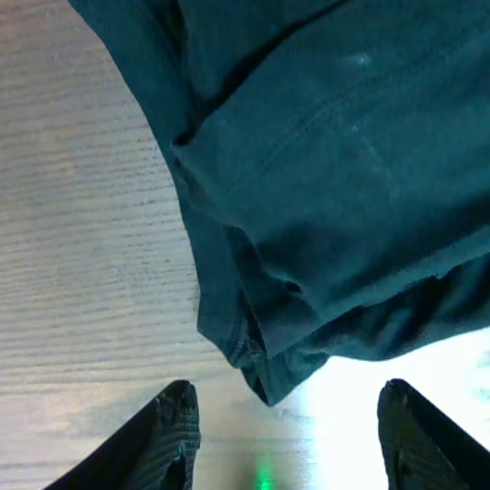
Centering the claw on the fabric @ (441,157) means moving it 6 centimeters right and 3 centimeters up.
In the gripper's forward direction, the gap from the tips to the fabric @ (441,157) measures 9 centimeters.
